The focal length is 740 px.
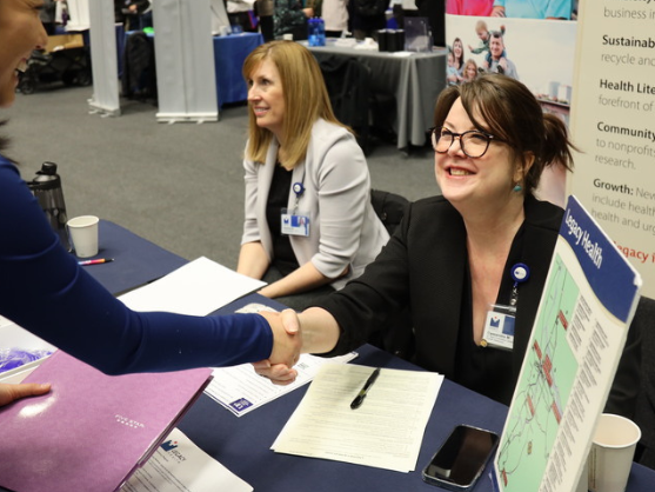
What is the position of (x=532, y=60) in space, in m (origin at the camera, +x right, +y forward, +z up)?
(0.70, 2.52, 0.64)

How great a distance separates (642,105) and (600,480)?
4.74 feet

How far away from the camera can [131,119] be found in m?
7.35

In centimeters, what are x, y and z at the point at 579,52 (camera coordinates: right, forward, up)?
(80, 232, 61)

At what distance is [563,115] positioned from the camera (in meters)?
2.52

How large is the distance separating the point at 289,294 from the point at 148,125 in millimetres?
5223

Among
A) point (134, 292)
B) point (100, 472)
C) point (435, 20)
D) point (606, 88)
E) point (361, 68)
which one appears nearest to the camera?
point (100, 472)

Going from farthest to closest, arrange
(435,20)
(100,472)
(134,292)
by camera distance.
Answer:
(435,20) → (134,292) → (100,472)

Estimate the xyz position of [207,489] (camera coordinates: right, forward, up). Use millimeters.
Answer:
(-181, 1127, -364)

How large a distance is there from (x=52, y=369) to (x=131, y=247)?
0.84 meters

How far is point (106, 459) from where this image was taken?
43.0 inches

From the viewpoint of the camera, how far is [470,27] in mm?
2723

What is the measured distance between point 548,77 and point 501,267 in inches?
45.8

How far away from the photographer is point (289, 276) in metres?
2.26

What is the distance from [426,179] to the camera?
5.10m

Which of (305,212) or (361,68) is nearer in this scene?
(305,212)

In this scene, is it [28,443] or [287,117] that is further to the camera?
[287,117]

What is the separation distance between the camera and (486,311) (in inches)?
62.2

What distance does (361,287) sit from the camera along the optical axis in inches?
64.3

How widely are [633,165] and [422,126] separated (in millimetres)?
3367

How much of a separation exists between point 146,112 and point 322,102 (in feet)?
18.6

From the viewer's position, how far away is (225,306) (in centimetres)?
173

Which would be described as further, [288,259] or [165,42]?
[165,42]
